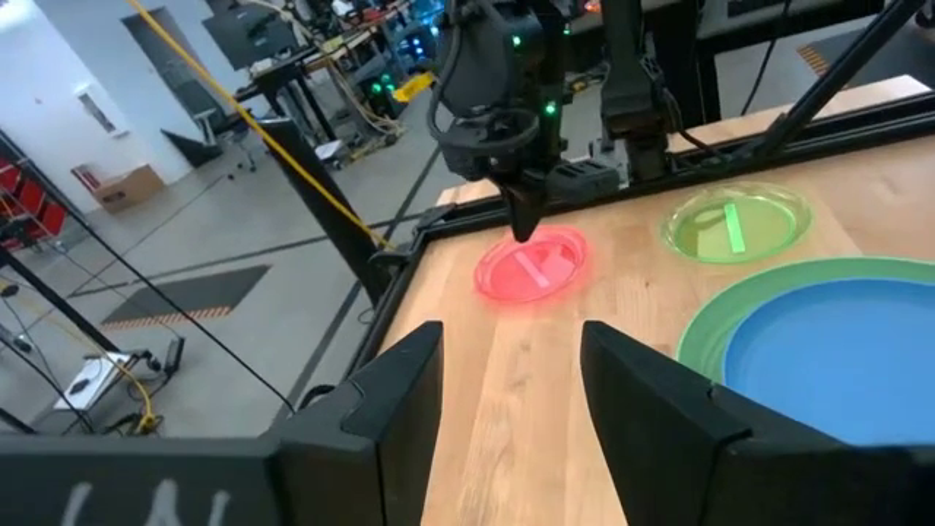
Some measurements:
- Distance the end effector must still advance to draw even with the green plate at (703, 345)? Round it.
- 26 cm
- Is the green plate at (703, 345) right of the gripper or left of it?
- right
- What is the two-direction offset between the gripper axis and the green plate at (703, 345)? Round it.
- 19 cm to the right; 14 cm down
